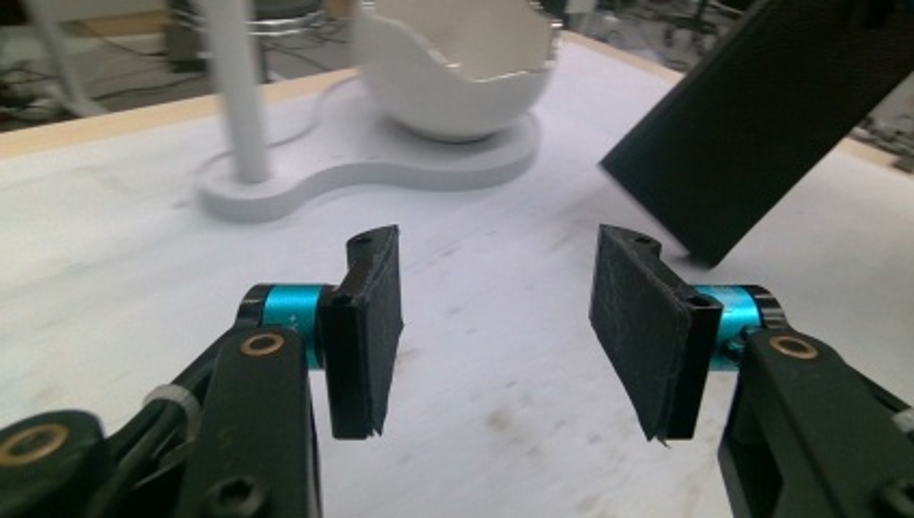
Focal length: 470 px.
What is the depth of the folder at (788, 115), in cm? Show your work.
Physical span ≈ 8.0 cm
Edges: (717, 44), (827, 154)
Span in the image = √((827 − 717)² + (154 − 44)²) = 156 px
Distance = focal length × physical span ÷ span in the image = 470 × 8.0 ÷ 156 = 24.1 cm
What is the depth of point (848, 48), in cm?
22.5
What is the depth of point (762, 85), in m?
0.238
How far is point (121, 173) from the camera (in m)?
0.273
